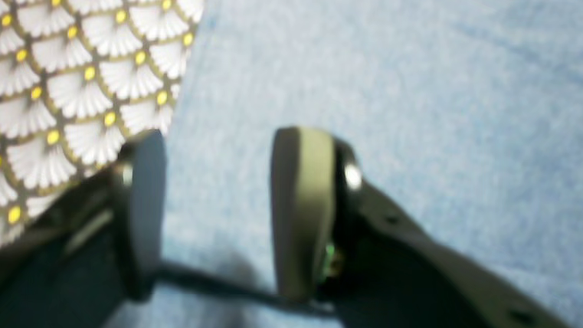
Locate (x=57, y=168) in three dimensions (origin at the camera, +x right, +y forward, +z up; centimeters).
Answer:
(-10.8, 17.9, -0.2)

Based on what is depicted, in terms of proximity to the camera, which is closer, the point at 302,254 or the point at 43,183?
the point at 302,254

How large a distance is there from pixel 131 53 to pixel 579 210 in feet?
0.775

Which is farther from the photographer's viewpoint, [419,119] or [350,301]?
[419,119]

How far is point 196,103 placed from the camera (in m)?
0.209

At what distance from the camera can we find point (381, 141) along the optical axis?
21.8 cm

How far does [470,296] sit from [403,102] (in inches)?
6.96

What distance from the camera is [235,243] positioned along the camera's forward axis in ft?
0.593

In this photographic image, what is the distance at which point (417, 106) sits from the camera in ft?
0.761

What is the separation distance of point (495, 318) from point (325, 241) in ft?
0.125

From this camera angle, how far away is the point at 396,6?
0.853ft

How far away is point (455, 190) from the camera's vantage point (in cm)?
21.3

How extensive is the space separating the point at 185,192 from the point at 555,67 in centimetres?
21.9

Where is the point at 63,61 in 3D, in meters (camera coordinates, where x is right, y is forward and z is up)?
(-0.118, 0.203, 0.053)

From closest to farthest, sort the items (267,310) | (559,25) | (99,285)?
1. (99,285)
2. (267,310)
3. (559,25)

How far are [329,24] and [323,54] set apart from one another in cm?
2.2

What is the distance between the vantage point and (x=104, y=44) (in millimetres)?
213

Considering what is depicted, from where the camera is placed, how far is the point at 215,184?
191mm

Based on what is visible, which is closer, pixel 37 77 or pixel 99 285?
pixel 99 285

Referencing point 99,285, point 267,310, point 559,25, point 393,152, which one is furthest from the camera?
point 559,25

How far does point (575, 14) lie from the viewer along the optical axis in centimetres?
28.4

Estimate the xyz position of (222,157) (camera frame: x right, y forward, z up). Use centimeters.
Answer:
(-3.4, 19.8, 0.3)

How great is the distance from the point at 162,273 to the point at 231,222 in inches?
1.48
